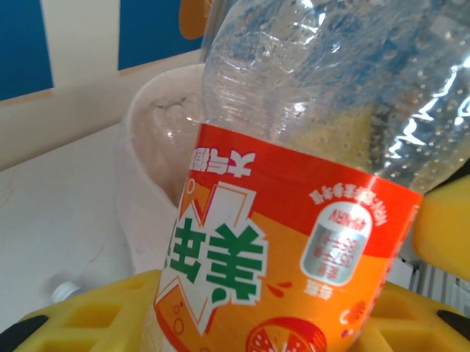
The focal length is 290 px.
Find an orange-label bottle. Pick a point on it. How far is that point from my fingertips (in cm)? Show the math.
Where the fingertips would meet: pixel (240, 282), depth ~ 9.4 cm
Orange-label bottle: pixel (288, 237), depth ~ 5.4 cm
Ahead = object depth - fingertip depth = 5.4 - 9.4 = -4.0 cm
Right of the fingertips ~ 0.8 cm
Down from the fingertips ~ -2.3 cm
Total distance = sqrt(ahead**2 + right**2 + down**2) = sqrt((-4.0)**2 + 0.8**2 + (-2.3)**2) = 4.7 cm
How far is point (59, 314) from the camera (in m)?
0.064
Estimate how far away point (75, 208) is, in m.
0.481
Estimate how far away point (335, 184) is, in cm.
5.3
